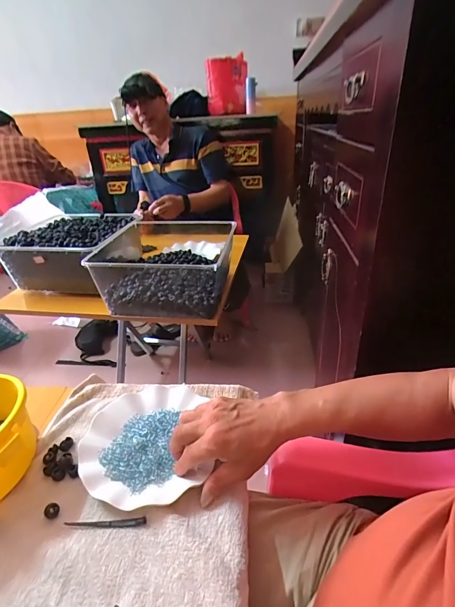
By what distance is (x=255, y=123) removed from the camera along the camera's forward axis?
1.531 metres

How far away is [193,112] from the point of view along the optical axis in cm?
161.3

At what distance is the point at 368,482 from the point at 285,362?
1476 millimetres

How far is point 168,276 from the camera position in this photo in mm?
777

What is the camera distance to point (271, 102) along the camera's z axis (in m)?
2.224

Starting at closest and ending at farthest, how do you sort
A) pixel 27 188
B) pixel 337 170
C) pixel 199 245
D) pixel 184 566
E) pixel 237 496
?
pixel 184 566 < pixel 237 496 < pixel 337 170 < pixel 199 245 < pixel 27 188

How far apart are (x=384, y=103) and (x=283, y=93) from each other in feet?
5.824

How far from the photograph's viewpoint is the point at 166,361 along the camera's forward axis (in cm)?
146.2

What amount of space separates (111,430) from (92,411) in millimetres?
62

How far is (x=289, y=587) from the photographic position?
36.6 centimetres

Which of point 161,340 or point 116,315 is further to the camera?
point 161,340

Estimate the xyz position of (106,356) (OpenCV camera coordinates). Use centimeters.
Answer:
(-53.5, 23.3, 147.7)

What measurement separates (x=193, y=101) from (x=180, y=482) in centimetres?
162.8

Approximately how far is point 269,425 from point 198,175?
123.2 centimetres

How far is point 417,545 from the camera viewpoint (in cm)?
26.0

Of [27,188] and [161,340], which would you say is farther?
[27,188]

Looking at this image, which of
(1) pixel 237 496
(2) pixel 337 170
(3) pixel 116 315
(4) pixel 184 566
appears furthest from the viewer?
(3) pixel 116 315

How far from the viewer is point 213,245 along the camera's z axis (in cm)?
109.1

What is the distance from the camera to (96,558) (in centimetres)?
34.5

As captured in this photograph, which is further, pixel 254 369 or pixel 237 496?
pixel 254 369

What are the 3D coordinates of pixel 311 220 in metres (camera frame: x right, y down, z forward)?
(0.351, -0.349, 1.405)

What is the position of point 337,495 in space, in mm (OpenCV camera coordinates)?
(148, 258, 452)

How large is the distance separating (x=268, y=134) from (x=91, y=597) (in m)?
1.769
